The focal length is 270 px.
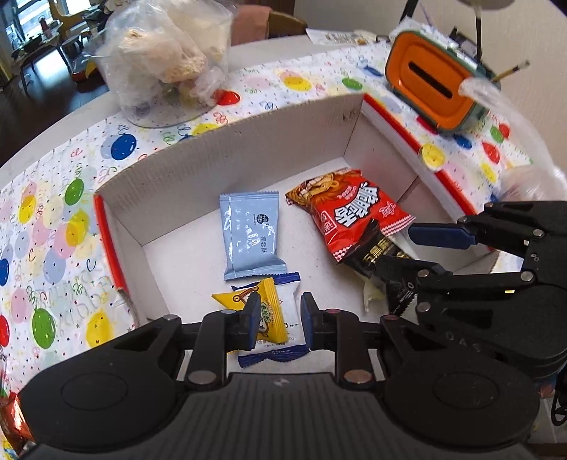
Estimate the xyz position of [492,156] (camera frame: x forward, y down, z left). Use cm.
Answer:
(37.6, -15.4, -40.9)

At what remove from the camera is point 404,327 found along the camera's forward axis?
0.087 m

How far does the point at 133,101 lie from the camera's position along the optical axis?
31.5 cm

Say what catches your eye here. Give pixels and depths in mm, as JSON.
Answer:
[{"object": "light blue packet", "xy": [250, 234], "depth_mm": 257}, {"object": "yellow packet", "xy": [269, 308], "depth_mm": 224}, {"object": "open cardboard box", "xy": [248, 142], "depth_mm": 234}, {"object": "red noodle snack bag", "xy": [351, 216], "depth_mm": 254}, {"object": "black sesame packet", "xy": [372, 248], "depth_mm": 216}, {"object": "balloon-print tablecloth", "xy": [53, 230], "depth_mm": 264}]

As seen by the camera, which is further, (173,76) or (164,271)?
(173,76)

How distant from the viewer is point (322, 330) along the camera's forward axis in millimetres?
101

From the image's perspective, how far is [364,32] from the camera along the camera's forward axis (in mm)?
561

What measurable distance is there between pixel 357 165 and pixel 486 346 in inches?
10.96

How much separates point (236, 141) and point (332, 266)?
15.9 centimetres

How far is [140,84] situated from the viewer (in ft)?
0.946

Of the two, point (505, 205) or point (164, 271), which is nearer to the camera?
point (505, 205)

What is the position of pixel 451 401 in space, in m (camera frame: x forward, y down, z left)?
(0.043, 0.038, -0.040)

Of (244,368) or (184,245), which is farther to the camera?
(184,245)

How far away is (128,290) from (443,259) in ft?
0.950

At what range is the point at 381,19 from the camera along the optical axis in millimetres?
596

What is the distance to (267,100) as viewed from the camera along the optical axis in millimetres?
386

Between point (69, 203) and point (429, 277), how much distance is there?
413mm

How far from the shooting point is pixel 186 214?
267 millimetres
